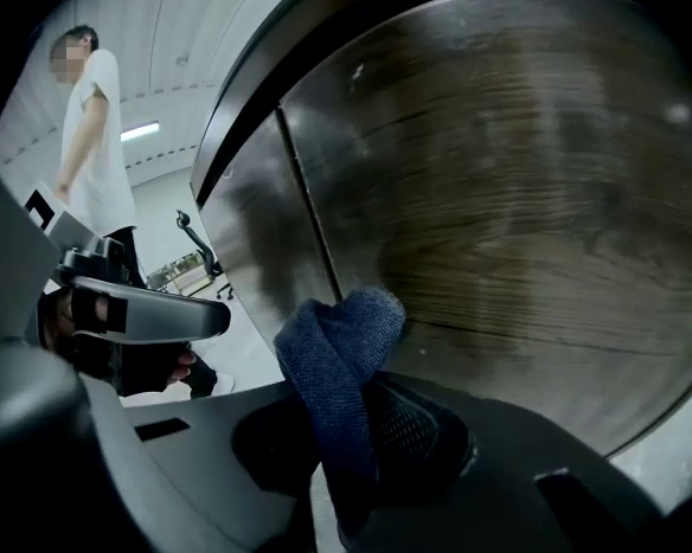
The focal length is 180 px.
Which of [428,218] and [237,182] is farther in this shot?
[237,182]

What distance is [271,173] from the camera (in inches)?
5.93

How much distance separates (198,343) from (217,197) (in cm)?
145.8

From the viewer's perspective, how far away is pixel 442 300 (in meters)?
0.110

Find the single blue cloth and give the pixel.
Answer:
[335, 360]

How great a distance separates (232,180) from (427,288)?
0.838 ft

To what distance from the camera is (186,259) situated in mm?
3031

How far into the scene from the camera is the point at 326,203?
0.430 ft

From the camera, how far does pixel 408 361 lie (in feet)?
0.517

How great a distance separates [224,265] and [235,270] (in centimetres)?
7.4

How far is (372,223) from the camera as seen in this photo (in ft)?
0.381

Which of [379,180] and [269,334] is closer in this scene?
[379,180]

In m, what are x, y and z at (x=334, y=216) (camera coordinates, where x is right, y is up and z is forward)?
(-0.009, 0.046, 0.132)

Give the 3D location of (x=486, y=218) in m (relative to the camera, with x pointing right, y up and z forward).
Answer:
(0.070, 0.030, 0.073)

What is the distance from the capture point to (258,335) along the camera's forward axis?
1028mm

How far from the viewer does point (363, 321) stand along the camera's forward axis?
0.090m

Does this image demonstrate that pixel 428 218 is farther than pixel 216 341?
No

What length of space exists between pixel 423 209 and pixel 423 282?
47 millimetres
